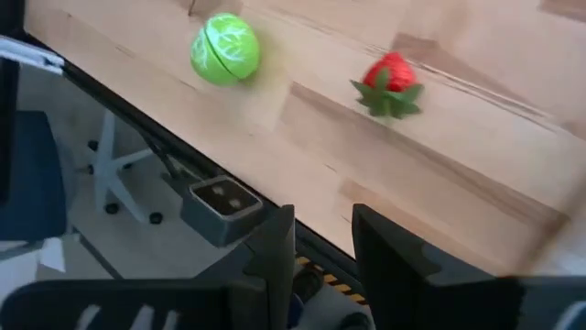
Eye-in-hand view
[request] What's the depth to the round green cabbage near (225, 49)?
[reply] 0.202 m
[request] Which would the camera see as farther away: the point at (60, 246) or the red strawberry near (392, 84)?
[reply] the point at (60, 246)
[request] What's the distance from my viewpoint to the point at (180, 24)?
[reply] 0.266 m
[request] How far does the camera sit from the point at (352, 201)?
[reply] 0.212 m
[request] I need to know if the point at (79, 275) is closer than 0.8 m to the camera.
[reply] no
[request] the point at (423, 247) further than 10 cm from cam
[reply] no
